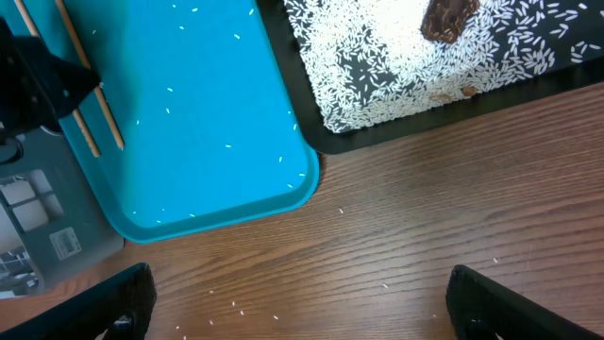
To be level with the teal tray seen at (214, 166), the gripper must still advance 9.3 in.
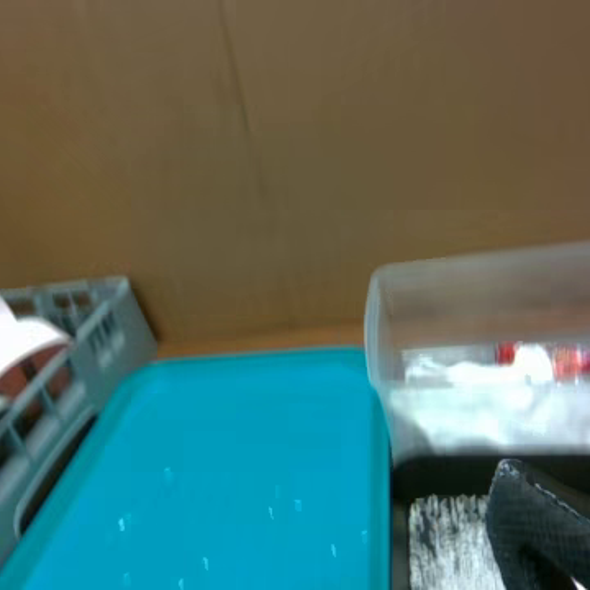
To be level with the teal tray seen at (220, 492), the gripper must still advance 10.7 in.
